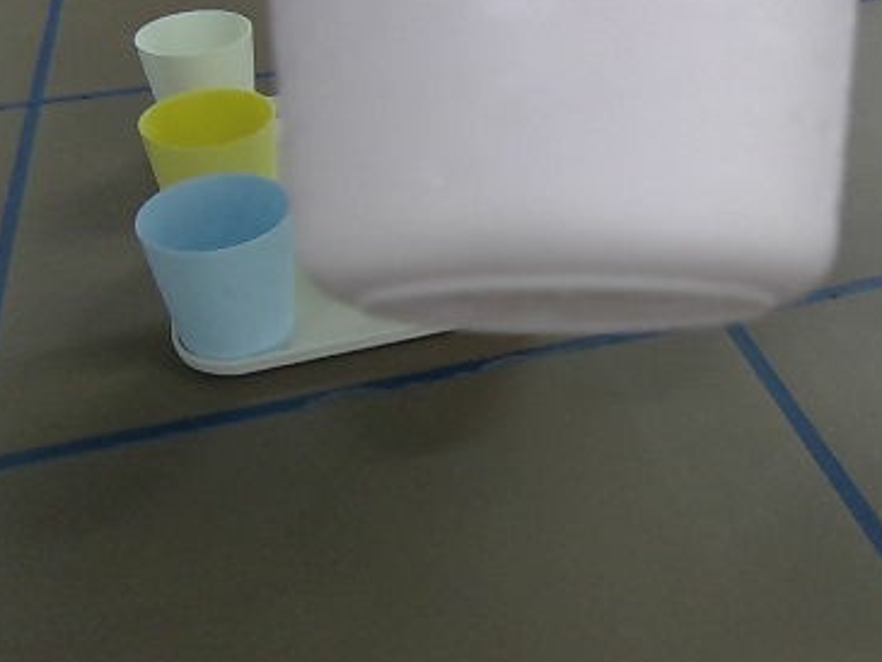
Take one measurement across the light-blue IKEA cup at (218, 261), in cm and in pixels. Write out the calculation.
True size ≈ 9.7 cm
Edge pixels: (207, 178), (232, 357)
Apparent size = sqrt((232 - 207)^2 + (357 - 178)^2) = 181 px
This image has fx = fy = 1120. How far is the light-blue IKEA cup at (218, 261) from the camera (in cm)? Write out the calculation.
Depth = focal length * true size / apparent size = 1120 * 9.7 / 181 = 60.0 cm
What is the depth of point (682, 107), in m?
0.115
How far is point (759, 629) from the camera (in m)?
0.461
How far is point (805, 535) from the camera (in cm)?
50.3
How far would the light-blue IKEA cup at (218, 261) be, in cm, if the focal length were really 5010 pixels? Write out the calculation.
Depth = focal length * true size / apparent size = 5010 * 9.7 / 181 = 268.5 cm
